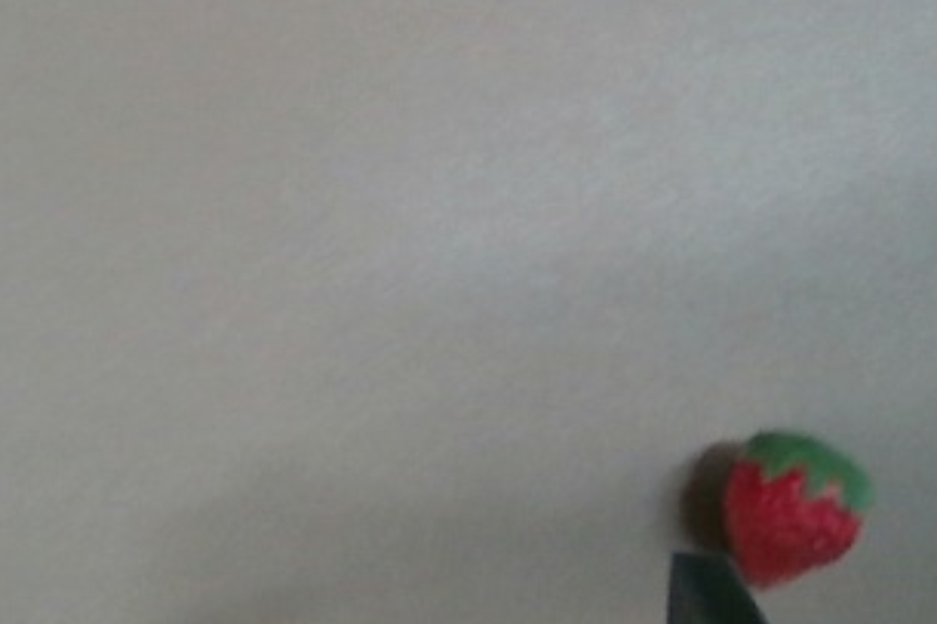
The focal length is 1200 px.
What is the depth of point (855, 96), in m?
0.303
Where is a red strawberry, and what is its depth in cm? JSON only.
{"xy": [797, 496], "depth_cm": 25.5}
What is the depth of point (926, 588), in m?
0.284
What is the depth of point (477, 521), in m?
0.269
